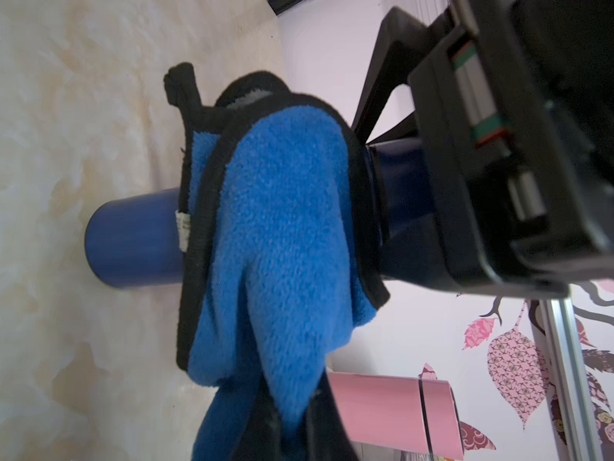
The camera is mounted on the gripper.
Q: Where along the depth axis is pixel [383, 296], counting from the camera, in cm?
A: about 11.2 centimetres
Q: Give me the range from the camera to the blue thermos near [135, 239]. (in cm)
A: about 16.0 centimetres
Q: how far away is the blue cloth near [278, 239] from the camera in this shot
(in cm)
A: about 7.5 centimetres
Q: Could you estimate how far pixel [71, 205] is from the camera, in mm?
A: about 173 millimetres
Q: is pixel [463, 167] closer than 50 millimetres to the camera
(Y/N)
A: N
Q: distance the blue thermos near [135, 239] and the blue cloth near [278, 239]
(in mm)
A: about 134 millimetres
